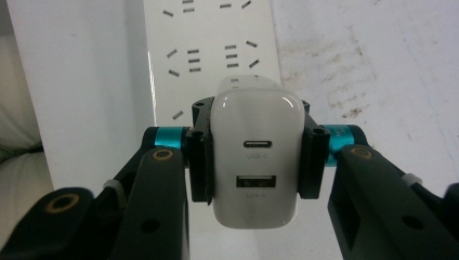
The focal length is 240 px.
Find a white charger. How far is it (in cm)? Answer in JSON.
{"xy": [257, 157], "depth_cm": 8.7}
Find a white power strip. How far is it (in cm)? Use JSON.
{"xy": [213, 51], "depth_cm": 15.7}
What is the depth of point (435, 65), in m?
0.19
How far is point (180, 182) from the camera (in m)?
0.06
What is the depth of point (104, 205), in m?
0.06
